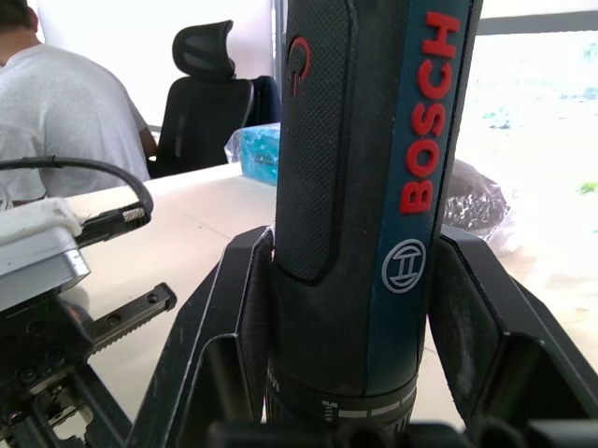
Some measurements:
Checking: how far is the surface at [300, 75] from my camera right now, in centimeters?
6.5 cm
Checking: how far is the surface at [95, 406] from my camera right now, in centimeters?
13.6 cm
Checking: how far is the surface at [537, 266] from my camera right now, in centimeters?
37.4 cm
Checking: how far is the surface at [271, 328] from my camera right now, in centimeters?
8.3 cm
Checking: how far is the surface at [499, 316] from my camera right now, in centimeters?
5.9 cm
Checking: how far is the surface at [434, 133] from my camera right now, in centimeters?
6.3 cm
